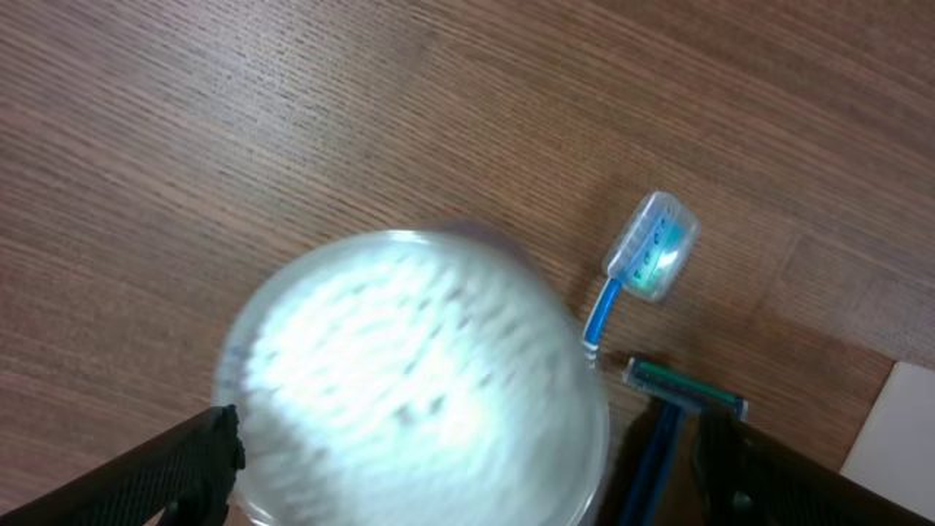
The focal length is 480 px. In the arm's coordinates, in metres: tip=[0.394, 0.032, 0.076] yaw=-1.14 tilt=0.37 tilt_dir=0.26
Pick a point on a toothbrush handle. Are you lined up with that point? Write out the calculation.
Toothbrush handle: at (611, 285)
Spot straight below the gripper: (452, 330)
Offset right in the image ≈ 0.060 m
Offset up in the image ≈ 0.019 m
Image right, in the arm's axes = (cos(yaw), sin(yaw)) = (cos(-1.14), sin(-1.14)) = (0.418, -0.909)
Image up, in the arm's axes = (-sin(yaw), cos(yaw)) = (0.909, 0.418)
Move = offset right * image right + offset up * image up = 0.060 * (0.418, -0.909) + 0.019 * (0.909, 0.418) = (0.042, -0.047) m
Goal = tip + move = (0.394, 0.032) + (0.042, -0.047) = (0.436, -0.015) m
Distance to move = sqrt(0.042^2 + (-0.047)^2) = 0.063 m
Lined up (within 0.02 m)? 0.063 >= 0.02, so no
